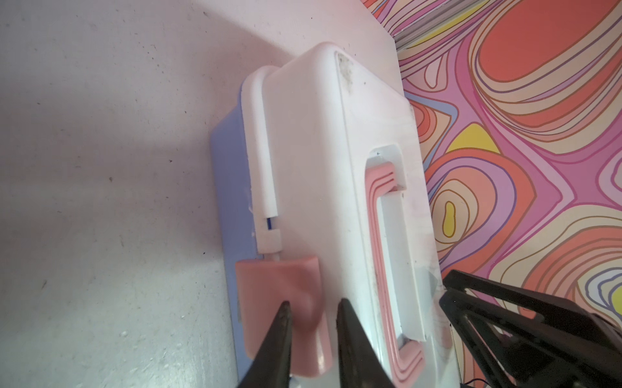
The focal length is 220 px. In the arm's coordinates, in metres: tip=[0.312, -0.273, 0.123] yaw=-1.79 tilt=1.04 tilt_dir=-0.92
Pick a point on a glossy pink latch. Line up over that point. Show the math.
Glossy pink latch: pixel (269, 292)
Going straight down, the gripper lands at: (312, 315)
Offset right in the image ≈ -0.008 m
Offset up in the image ≈ 0.008 m
Image right, in the arm's axes = (cos(yaw), sin(yaw)) = (cos(-1.79), sin(-1.79)) = (-0.217, -0.976)
Image up, in the arm's axes = (-sin(yaw), cos(yaw)) = (0.976, -0.217)
Move = offset right × image right + offset up × image up = -0.008 × (-0.217, -0.976) + 0.008 × (0.976, -0.217) = (0.010, 0.006) m
Goal = tip + move = (0.312, -0.273) + (0.010, 0.006) = (0.322, -0.267) m
Distance to move = √(0.010² + 0.006²) = 0.012 m
Lined up to begin with (within 0.02 m)? 0.012 < 0.02, so yes
